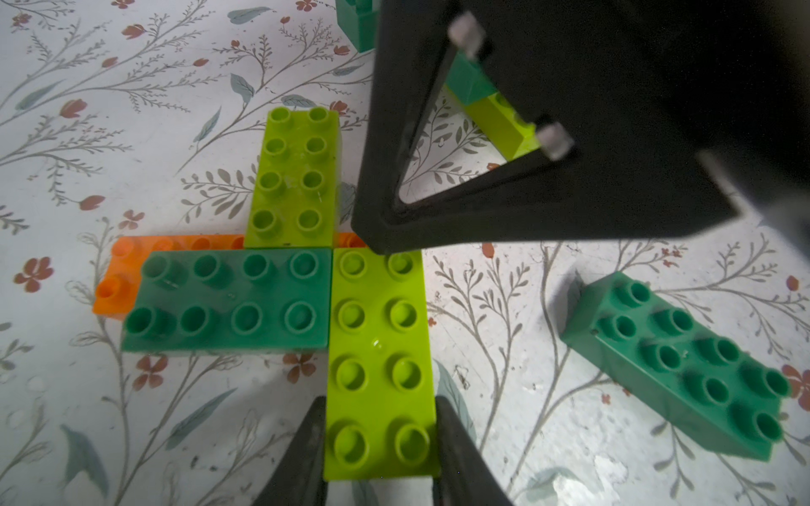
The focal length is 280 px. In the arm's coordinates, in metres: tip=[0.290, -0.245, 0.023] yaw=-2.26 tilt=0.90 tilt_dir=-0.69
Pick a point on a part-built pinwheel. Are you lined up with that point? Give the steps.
Part-built pinwheel: at (289, 272)
Where the gripper would land if lowered straight down: (385, 410)
Gap right in the picture ~ -0.032 m
Gap up in the picture ~ 0.039 m
Picture right, in the arm's axes = (cos(yaw), sin(yaw)) = (cos(-2.26), sin(-2.26)) = (-0.636, -0.772)
Picture up, in the arm's axes = (-sin(yaw), cos(yaw)) = (0.772, -0.636)
Move = gap right * picture right + gap up * picture up = -0.032 * (-0.636, -0.772) + 0.039 * (0.772, -0.636) = (0.050, 0.000) m
Goal = tip + move = (0.290, -0.245) + (0.050, 0.000) = (0.340, -0.245) m
Distance to move = sqrt(0.050**2 + 0.000**2) = 0.050 m
Lined up (within 0.02 m)? 0.050 >= 0.02, so no
